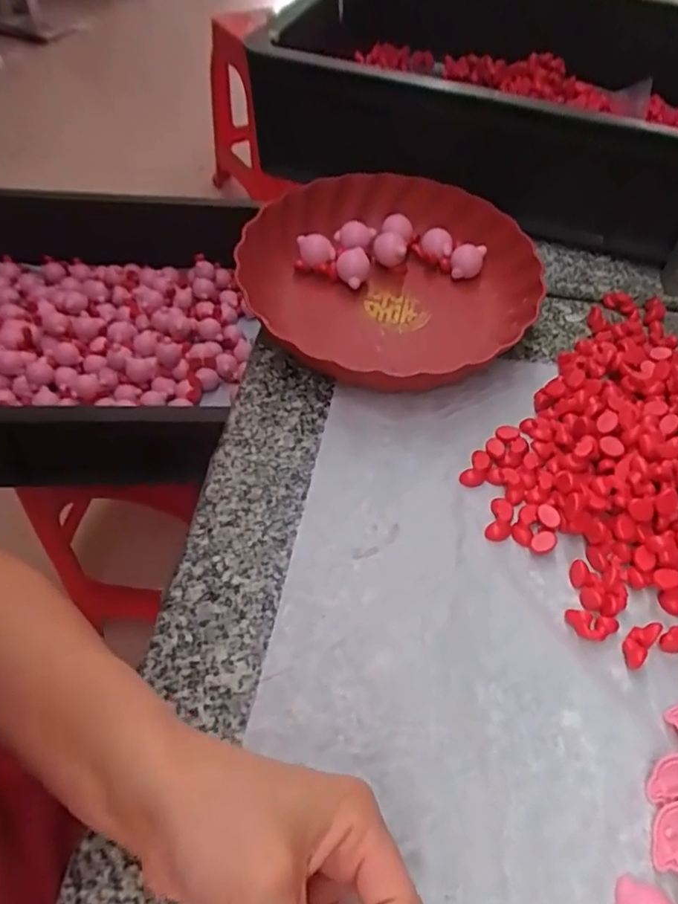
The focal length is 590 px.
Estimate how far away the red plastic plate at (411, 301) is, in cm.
49.3
